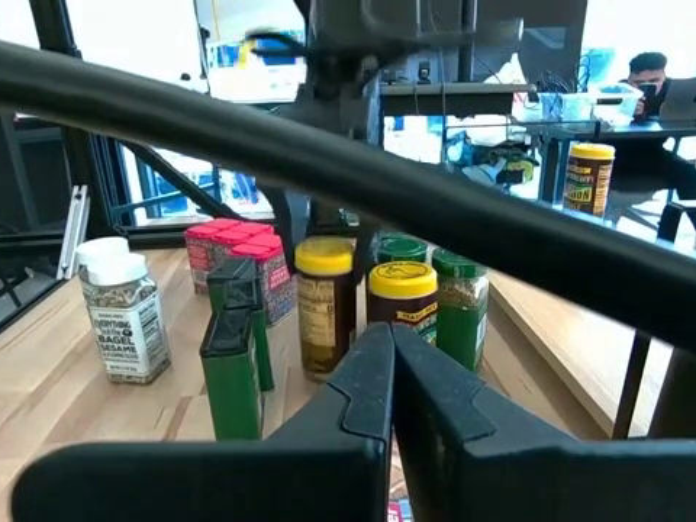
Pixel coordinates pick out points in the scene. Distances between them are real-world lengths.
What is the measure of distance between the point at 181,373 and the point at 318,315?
6.01 inches

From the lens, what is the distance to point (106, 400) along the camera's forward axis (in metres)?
0.39

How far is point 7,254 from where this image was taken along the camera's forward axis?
77.3 cm

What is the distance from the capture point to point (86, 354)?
1.506 feet

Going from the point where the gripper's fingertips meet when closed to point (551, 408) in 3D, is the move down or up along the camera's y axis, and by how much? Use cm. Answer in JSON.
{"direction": "down", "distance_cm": 9.2}

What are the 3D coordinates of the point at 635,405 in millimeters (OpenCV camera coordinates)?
(167, 84, 273)

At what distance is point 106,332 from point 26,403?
92 mm

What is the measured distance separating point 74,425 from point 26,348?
0.17m

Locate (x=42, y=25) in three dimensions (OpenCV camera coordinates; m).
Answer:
(-0.423, -0.326, 0.640)

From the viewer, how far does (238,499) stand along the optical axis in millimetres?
36

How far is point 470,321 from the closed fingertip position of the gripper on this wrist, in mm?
261

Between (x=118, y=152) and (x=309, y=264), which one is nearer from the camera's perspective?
(x=309, y=264)

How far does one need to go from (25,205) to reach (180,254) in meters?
2.28

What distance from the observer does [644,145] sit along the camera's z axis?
2.17 m

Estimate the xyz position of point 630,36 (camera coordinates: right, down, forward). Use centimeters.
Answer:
(147.4, -117.3, 246.5)

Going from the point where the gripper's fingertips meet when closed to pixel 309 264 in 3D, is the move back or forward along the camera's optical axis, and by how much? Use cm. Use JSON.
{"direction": "forward", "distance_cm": 24.4}

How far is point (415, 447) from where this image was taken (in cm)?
8.0

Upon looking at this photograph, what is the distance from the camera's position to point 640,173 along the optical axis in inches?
87.17

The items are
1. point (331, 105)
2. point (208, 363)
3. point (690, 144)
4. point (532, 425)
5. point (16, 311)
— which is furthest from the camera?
point (690, 144)

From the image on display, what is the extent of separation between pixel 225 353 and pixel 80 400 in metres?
0.25

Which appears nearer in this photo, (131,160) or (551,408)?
(551,408)

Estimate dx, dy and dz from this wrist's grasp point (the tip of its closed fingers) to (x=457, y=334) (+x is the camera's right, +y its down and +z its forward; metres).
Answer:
(0.074, 0.037, 0.250)

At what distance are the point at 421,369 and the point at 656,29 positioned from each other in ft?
10.23

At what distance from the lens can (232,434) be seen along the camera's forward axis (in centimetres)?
23.1

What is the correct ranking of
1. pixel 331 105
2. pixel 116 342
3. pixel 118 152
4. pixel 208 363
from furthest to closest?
pixel 118 152
pixel 116 342
pixel 331 105
pixel 208 363

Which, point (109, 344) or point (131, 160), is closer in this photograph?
point (109, 344)

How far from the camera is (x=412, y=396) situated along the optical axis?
8.0 cm
